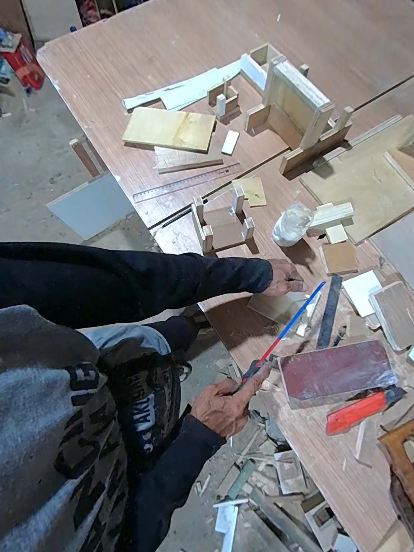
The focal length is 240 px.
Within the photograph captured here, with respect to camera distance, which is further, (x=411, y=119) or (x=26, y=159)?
(x=26, y=159)

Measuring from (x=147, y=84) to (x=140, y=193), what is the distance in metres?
0.411

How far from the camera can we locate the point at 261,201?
0.633 m

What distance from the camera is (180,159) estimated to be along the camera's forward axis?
25.94 inches

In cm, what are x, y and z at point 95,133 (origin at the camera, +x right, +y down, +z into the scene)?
(-32.0, -40.9, 70.0)

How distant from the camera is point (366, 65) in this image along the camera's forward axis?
33.32 inches

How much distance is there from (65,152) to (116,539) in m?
1.908

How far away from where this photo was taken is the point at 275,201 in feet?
2.080

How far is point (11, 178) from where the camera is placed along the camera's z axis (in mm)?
1572

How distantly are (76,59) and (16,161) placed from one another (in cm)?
119.8

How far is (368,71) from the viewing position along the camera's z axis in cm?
85.5

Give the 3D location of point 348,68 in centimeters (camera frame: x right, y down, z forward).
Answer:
(50.1, -73.6, 86.3)

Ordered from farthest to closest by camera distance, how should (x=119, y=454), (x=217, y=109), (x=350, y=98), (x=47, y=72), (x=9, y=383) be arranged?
(x=350, y=98)
(x=47, y=72)
(x=217, y=109)
(x=119, y=454)
(x=9, y=383)

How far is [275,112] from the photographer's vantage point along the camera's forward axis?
0.669m

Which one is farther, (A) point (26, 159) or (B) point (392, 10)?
(A) point (26, 159)

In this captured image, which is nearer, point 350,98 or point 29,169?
point 350,98

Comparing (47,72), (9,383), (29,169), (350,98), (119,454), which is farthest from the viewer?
(29,169)

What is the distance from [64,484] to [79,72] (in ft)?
3.418

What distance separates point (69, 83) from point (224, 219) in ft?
2.254

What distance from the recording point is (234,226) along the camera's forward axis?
2.000 feet

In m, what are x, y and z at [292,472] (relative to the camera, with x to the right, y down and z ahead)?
(0.356, 0.820, 1.019)

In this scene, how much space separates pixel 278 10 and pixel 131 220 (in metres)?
1.085

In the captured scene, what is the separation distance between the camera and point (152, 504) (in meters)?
0.313
